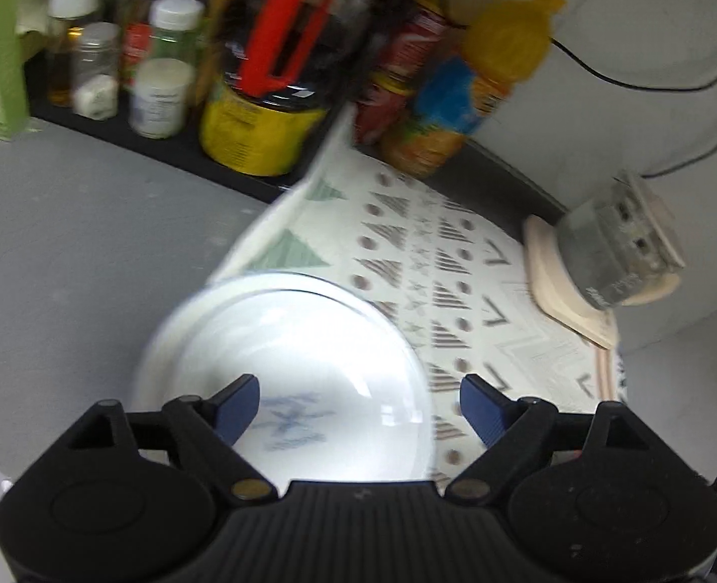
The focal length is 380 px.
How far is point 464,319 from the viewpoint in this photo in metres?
0.39

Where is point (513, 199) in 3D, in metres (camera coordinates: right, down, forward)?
(0.232, -0.138, 0.516)

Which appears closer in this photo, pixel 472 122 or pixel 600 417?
pixel 600 417

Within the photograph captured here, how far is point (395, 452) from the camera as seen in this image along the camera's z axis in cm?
26.6

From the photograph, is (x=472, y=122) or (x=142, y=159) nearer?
(x=142, y=159)

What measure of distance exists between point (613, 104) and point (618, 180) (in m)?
0.12

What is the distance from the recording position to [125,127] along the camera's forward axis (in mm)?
280

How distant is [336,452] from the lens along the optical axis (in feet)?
0.86

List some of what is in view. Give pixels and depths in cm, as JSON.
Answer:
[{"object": "patterned cloth", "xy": [471, 277], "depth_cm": 42.2}, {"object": "white plate", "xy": [164, 353], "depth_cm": 21.4}, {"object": "grey counter", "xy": [79, 237], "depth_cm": 24.2}]

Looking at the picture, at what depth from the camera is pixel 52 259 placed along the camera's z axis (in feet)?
0.74

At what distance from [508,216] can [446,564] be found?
53.0 centimetres

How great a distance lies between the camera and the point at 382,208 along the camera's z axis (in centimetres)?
40.2

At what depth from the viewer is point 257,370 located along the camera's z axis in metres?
0.26

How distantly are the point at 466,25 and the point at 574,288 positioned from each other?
0.35 m

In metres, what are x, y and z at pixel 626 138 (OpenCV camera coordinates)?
(0.392, -0.224, 0.411)

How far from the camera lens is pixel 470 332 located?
0.39 m

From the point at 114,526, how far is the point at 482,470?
0.228 feet

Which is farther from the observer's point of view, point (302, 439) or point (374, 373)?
point (374, 373)
